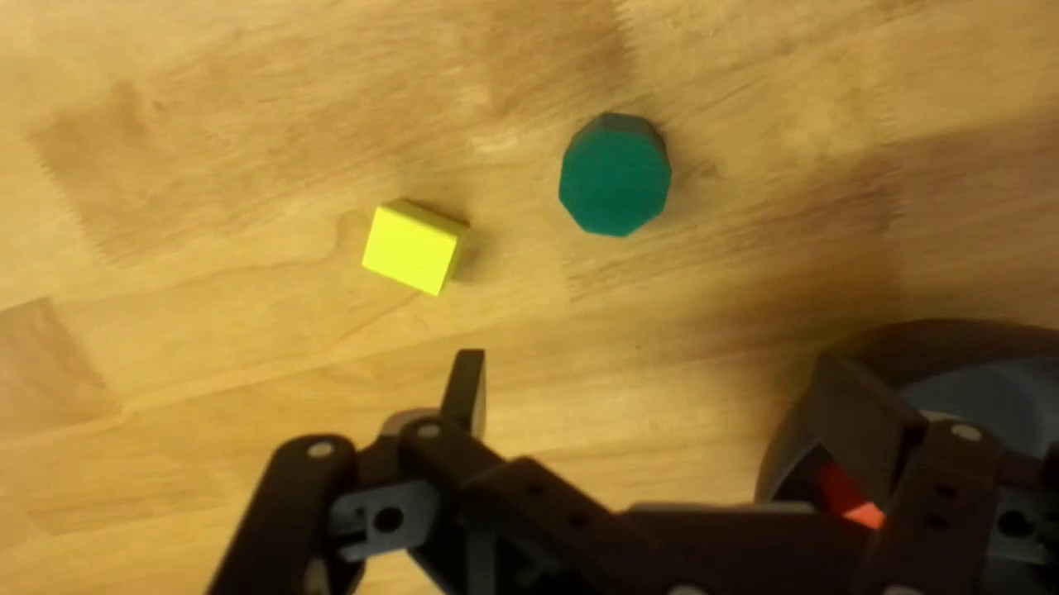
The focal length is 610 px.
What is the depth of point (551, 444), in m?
0.31
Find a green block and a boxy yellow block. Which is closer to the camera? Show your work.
Green block: pixel (615, 183), depth ≈ 20.9 cm
Boxy yellow block: pixel (412, 249), depth ≈ 24.3 cm
Comparison: 20.9 < 24.3
Closer to the camera: green block
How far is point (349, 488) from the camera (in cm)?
10.6
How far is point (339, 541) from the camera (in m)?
0.11
